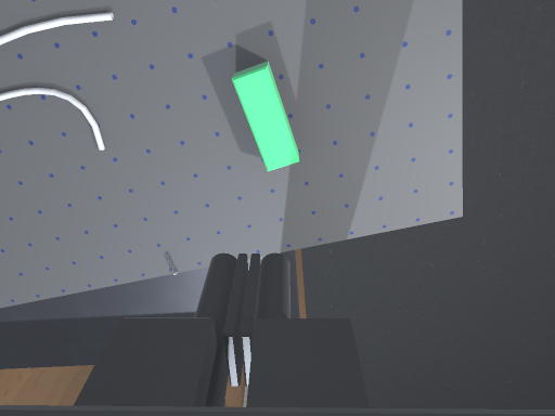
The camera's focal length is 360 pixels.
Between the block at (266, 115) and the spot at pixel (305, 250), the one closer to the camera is the block at (266, 115).
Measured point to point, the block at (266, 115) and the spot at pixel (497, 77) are 935 mm apart.
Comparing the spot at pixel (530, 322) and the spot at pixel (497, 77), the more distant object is the spot at pixel (530, 322).
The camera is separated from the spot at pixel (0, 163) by 337 mm.
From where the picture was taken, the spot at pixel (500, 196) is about 1132 mm away.
